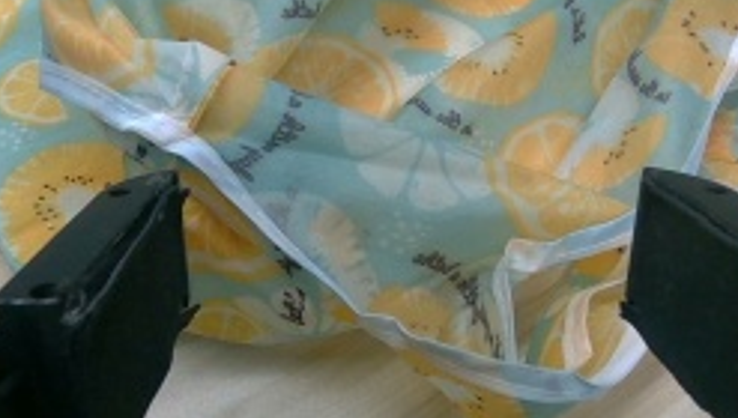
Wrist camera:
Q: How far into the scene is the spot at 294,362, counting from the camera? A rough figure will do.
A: Close to 18 cm.
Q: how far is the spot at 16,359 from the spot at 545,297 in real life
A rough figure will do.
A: roughly 14 cm
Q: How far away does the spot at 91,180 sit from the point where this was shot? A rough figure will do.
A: Its depth is about 19 cm.
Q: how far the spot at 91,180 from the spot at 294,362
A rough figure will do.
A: Roughly 8 cm.
